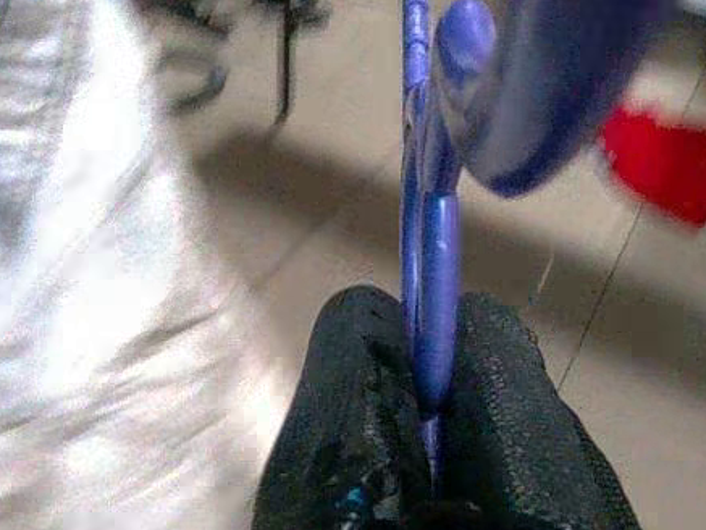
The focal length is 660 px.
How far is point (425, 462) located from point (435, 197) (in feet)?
0.092

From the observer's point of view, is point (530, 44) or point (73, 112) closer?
point (530, 44)

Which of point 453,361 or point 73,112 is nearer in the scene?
point 453,361

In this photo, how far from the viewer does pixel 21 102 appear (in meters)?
0.292

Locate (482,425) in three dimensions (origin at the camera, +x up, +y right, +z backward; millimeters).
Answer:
(-16, 13, -65)

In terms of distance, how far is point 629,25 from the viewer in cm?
6.5

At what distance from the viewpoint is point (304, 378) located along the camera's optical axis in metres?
0.073

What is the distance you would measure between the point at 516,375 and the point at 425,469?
0.049 feet

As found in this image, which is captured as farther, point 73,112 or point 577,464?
point 73,112

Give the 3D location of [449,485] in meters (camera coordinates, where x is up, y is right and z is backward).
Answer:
(-0.022, 0.010, -0.066)

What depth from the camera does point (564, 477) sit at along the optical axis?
0.059 metres

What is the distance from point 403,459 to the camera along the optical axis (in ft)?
0.199

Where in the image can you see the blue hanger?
(422, 217)

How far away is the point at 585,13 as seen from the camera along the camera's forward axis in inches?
2.57

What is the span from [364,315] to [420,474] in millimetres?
22

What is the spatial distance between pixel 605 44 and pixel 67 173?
11.30 inches

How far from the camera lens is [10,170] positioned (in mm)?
297

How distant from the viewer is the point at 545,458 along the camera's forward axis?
60mm
